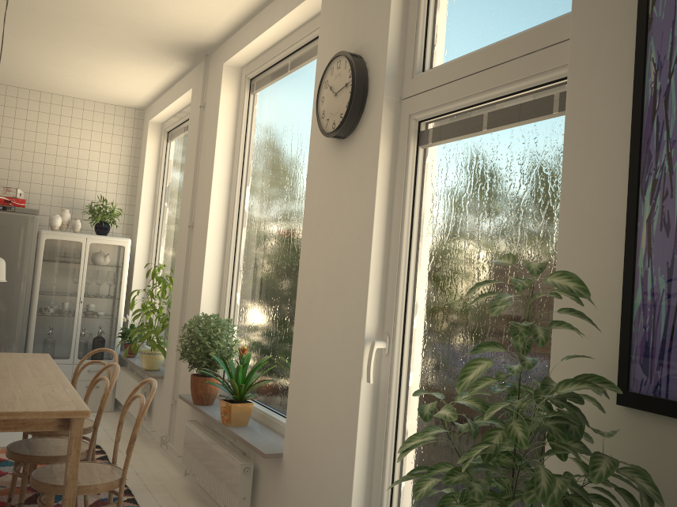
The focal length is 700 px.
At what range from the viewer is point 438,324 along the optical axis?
2.47m

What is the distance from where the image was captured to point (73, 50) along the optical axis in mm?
5224

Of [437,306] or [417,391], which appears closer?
[417,391]

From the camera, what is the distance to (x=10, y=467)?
4520 mm

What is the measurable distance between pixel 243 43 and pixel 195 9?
0.35 meters

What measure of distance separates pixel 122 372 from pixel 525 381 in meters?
4.85

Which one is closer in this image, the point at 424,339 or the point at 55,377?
the point at 424,339

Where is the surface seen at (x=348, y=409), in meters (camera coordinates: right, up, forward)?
(0.04, -0.61, 2.75)

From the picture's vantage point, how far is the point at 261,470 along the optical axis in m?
3.47

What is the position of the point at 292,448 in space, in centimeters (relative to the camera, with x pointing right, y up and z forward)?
(-21, -87, 318)

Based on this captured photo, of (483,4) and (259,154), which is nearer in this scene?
(483,4)

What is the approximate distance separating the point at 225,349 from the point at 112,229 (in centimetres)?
304

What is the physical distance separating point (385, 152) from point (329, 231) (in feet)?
1.60

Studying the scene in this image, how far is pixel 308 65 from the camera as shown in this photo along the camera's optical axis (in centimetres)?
387

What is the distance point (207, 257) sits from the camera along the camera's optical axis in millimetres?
4690

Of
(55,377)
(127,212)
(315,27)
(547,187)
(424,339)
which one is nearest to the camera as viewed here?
(547,187)

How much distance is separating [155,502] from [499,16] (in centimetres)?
324

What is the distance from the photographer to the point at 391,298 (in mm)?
2692

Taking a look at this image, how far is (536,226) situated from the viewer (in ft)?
6.79

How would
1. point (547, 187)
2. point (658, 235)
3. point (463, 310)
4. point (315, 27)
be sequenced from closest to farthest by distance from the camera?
point (658, 235) → point (547, 187) → point (463, 310) → point (315, 27)

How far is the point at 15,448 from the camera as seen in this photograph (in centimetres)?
341

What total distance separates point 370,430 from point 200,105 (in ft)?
10.2

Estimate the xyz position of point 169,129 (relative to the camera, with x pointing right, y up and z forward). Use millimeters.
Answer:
(-1605, 1186, 6685)
